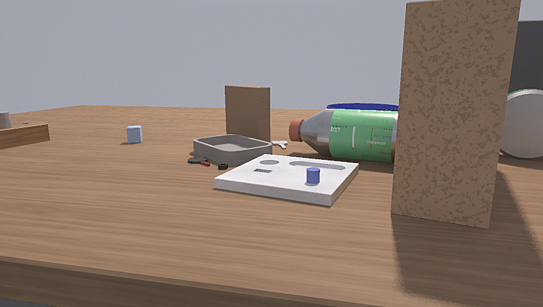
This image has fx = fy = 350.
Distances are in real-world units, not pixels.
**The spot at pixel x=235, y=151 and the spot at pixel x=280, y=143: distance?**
12.7 cm.

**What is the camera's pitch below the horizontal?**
13°.

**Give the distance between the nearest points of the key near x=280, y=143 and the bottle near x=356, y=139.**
2.3 cm.

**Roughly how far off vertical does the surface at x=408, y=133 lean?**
0°.

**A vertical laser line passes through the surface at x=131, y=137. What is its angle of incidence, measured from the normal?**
90°.

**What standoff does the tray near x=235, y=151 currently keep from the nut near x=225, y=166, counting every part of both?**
1.0 cm.

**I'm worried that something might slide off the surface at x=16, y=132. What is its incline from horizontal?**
90°.

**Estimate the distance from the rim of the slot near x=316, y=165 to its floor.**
0.4 cm.

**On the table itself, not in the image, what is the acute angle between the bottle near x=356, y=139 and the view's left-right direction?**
26°.

